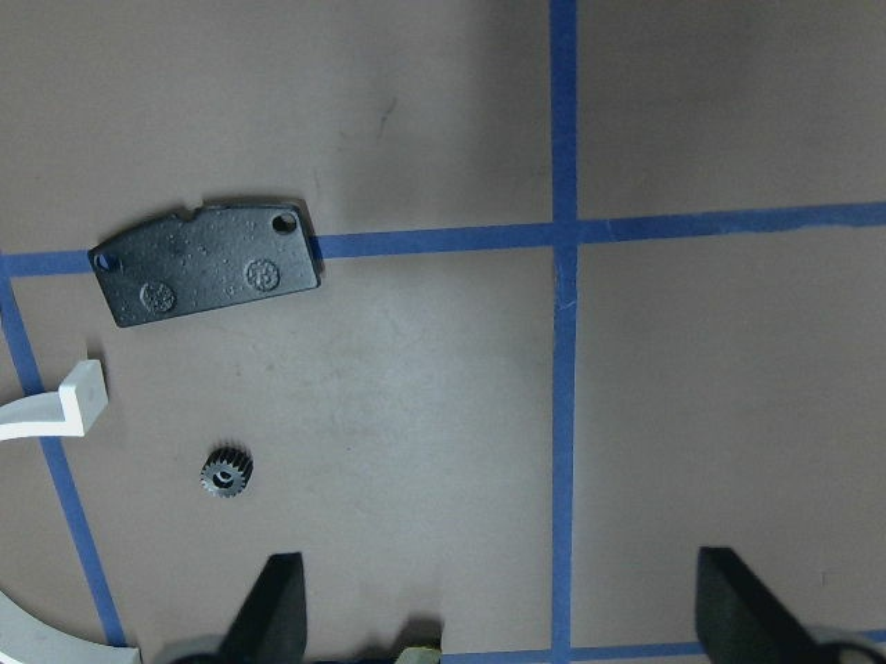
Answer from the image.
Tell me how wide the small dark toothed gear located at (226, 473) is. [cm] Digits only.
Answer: 2.1
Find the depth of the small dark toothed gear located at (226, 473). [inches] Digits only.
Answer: 12.0
